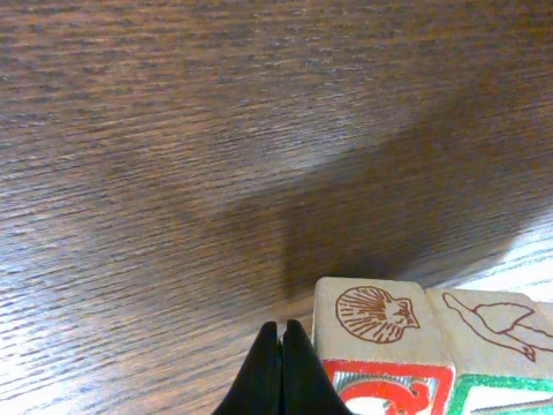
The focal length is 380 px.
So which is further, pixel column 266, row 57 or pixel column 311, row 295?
pixel column 311, row 295
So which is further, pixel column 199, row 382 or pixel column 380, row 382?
pixel column 199, row 382
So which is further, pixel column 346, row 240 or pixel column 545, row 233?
pixel column 545, row 233
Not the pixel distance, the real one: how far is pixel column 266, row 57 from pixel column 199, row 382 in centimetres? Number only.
9.2
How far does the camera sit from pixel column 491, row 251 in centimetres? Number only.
12.5
